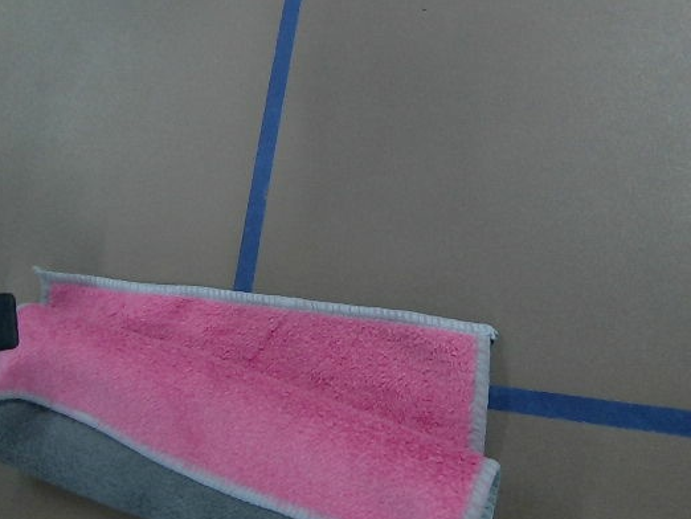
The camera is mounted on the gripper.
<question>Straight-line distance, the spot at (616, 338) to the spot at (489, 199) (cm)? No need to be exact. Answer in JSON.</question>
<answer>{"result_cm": 8}</answer>
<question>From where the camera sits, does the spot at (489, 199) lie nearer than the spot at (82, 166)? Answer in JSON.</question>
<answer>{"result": true}</answer>
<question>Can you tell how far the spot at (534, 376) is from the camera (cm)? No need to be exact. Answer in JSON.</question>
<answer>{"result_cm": 25}</answer>
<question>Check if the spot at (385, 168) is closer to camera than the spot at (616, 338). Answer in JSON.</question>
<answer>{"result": false}</answer>
